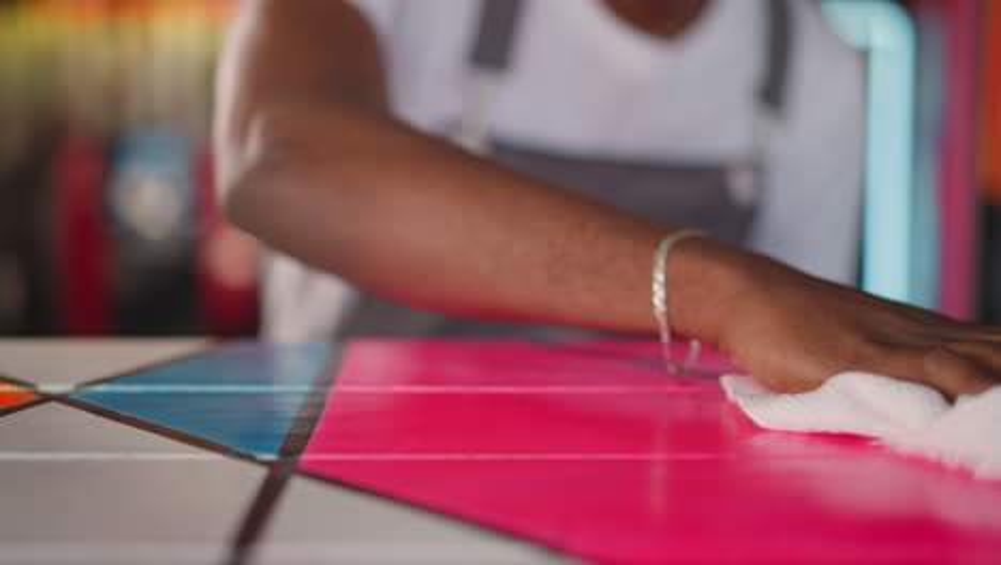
- Along the camera's optical axis, how much farther is point <430, 240> than point <771, 360> (inches)?
- 6.2 inches, approximately.
- Can you tell how far the silver bracelet is from the camera (inches)?
- It's roughly 30.0 inches from the lens.
- How much more distant from the viewpoint is point <298, 155> than point <786, 362> (inches)?
- Point <298, 155> is 8.3 inches farther back.
- If I drew a straight line from the silver bracelet at <664, 300> to point <771, 360>, how long would it be (inches)?
- approx 3.3 inches
